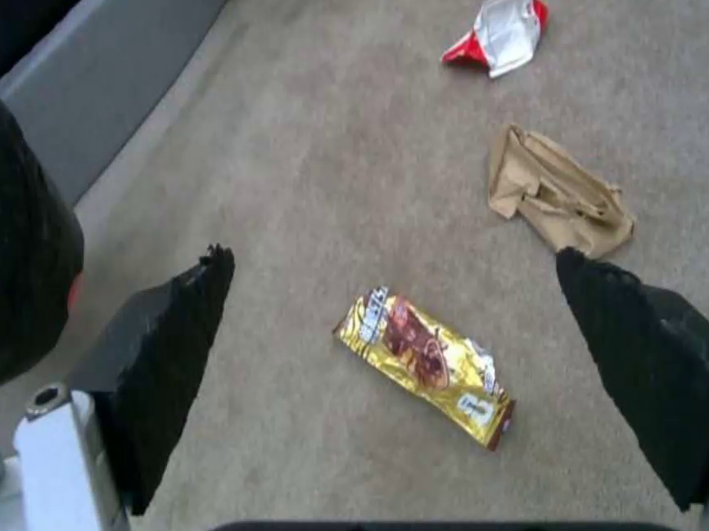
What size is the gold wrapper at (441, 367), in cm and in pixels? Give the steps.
True size ~ 18.8 cm
Opposite edges: (353, 304), (510, 416)
Size in the image = sqrt((510 - 353)**2 + (416 - 304)**2) = 193 px
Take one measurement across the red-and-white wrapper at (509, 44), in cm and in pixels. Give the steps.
True size ~ 9.3 cm
Opposite edges: (476, 19), (530, 60)
Size in the image = sqrt((530 - 476)**2 + (60 - 19)**2) = 68 px
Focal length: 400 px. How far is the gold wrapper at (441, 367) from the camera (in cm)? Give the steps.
Depth = focal length * true size / size in the image = 400 * 18.8 / 193 = 39.0 cm
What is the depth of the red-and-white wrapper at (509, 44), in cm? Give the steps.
Depth = focal length * true size / size in the image = 400 * 9.3 / 68 = 54.7 cm
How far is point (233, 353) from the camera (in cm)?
50.8
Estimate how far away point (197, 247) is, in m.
0.622
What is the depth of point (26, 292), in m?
0.348
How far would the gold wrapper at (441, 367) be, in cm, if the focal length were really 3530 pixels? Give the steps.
Depth = focal length * true size / size in the image = 3530 * 18.8 / 193 = 343.9 cm
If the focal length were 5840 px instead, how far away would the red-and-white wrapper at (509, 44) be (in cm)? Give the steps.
Depth = focal length * true size / size in the image = 5840 * 9.3 / 68 = 798.7 cm
